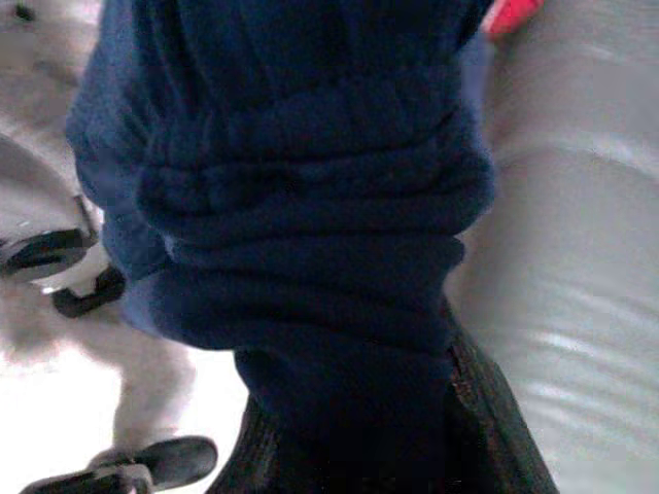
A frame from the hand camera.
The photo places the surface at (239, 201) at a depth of 6.3 cm.
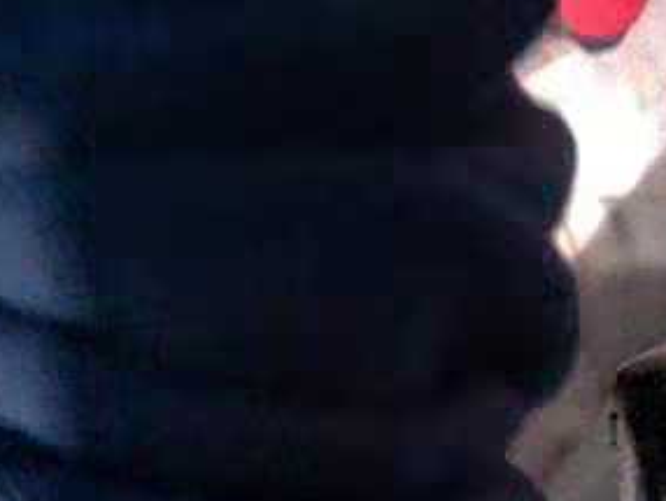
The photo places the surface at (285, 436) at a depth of 6.3 cm.
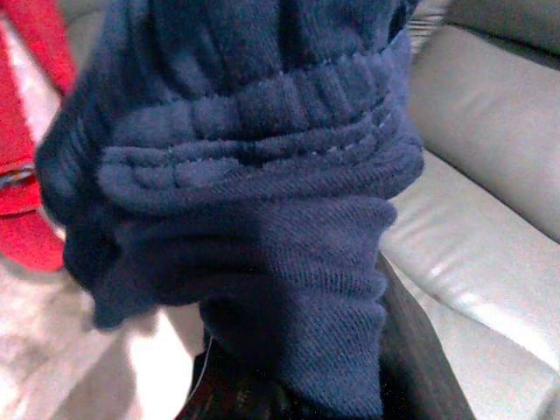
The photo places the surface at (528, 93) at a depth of 58.9 cm.
